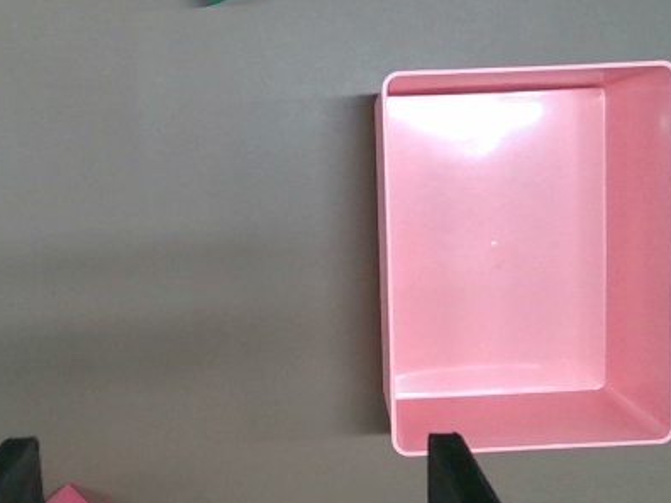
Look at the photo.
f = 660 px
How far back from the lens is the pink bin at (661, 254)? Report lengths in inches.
23.4 in
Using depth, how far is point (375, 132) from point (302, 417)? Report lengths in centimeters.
29.1 cm
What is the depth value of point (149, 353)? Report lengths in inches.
25.4 in
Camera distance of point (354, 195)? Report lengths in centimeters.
63.6 cm
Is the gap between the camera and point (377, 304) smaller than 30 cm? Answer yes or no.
no
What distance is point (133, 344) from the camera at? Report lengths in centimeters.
64.1 cm
